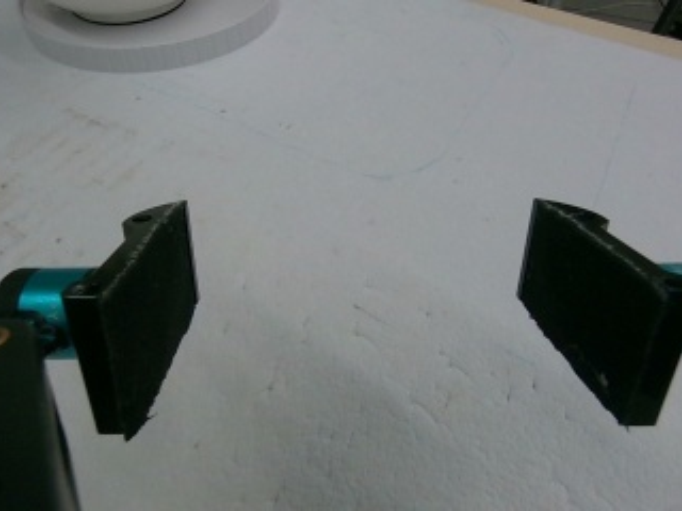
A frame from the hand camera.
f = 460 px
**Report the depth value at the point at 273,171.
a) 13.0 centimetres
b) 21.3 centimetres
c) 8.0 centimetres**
b

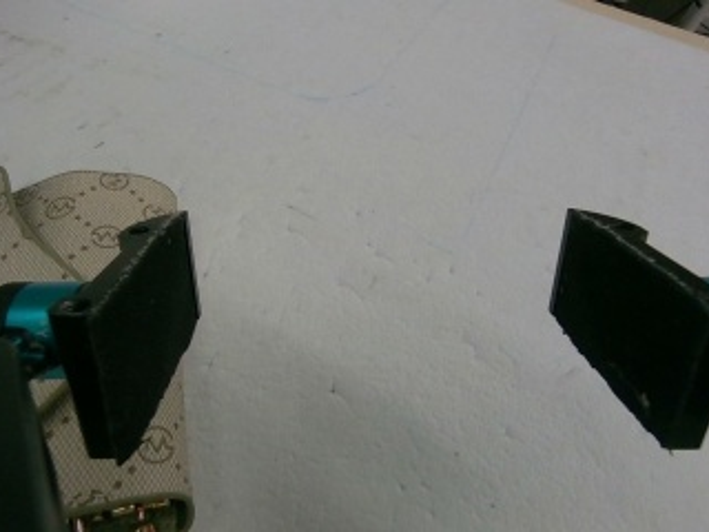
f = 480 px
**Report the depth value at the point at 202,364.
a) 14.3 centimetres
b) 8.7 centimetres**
a

